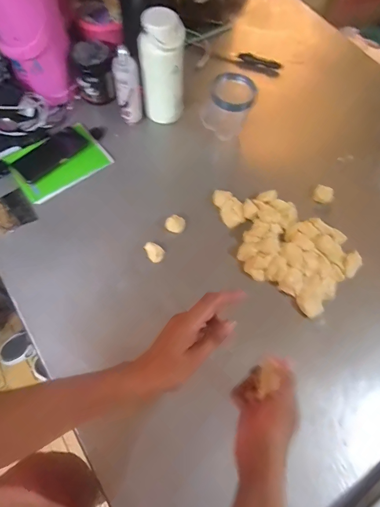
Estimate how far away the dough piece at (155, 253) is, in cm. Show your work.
Opposite edges: (145, 244), (162, 260)
Actual size ≈ 4.8 cm
Apparent size = √((162 - 145)² + (260 - 244)²) = 23 px
Focal length ≈ 330 px
Distance = focal length · actual size / apparent size = 330 · 4.8 / 23 = 68.9 cm
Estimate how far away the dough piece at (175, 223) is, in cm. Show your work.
Opposite edges: (164, 224), (186, 224)
Actual size ≈ 4.7 cm
Apparent size = 186 - 164 = 22 px
Distance = focal length · actual size / apparent size = 330 · 4.7 / 22 = 70.5 cm
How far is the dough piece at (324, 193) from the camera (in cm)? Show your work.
Opposite edges: (312, 194), (334, 194)
Actual size ≈ 5.0 cm
Apparent size = 334 - 312 = 22 px
Distance = focal length · actual size / apparent size = 330 · 5.0 / 22 = 75.0 cm
